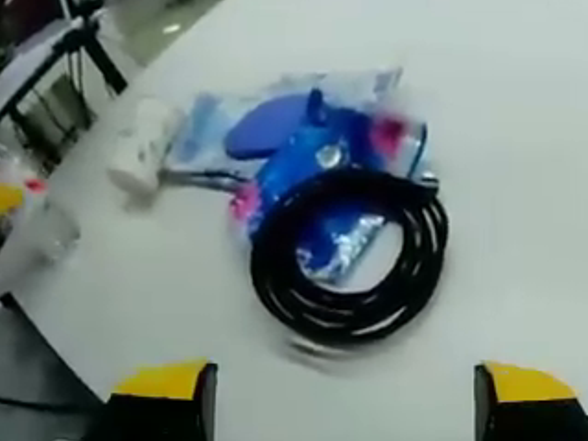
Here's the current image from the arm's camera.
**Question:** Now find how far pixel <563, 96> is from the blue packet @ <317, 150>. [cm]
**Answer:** 20.5 cm

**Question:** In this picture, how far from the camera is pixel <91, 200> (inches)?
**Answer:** 16.3 in

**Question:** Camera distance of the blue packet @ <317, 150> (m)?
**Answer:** 0.284 m

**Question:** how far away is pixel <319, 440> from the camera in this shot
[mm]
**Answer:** 181 mm

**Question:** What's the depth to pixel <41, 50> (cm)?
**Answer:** 49.5 cm

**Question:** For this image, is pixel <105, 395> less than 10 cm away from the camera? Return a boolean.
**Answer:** false

